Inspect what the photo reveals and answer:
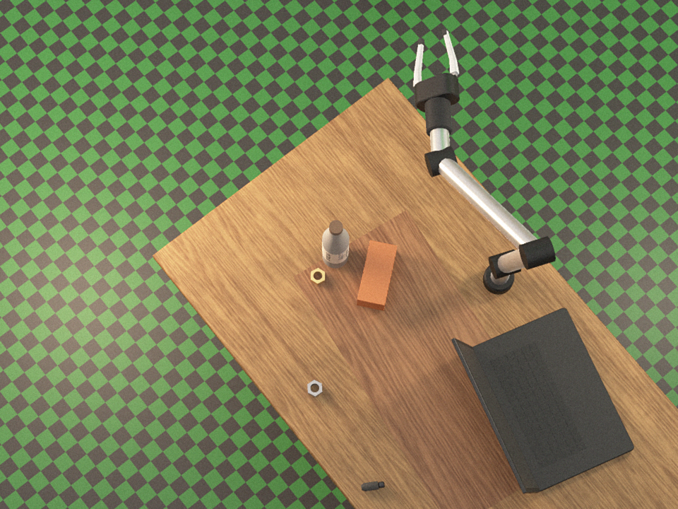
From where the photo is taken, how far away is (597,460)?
3314mm

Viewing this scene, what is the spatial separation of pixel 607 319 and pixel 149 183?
1329mm

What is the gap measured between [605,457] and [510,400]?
0.241 metres

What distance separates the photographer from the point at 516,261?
3074 mm

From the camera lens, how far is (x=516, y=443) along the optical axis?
329.6 centimetres

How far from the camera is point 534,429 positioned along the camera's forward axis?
10.925 ft

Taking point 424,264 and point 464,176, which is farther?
point 424,264

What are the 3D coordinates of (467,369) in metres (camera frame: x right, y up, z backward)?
(0.271, -0.241, -3.157)

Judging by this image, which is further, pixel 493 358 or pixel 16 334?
pixel 16 334

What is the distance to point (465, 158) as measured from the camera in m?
4.245

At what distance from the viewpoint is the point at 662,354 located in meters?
4.097

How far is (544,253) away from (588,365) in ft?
1.746

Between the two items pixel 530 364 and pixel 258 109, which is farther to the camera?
pixel 258 109

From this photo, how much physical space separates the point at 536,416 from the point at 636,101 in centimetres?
131.2

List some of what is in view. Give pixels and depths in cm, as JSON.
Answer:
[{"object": "box", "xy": [376, 275], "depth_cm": 338.1}, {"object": "plug", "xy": [372, 486], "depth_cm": 328.8}]

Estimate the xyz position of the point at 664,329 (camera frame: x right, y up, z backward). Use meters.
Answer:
(0.893, -0.206, -4.115)

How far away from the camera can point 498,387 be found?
3.356 m

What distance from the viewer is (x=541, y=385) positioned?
3.357 metres
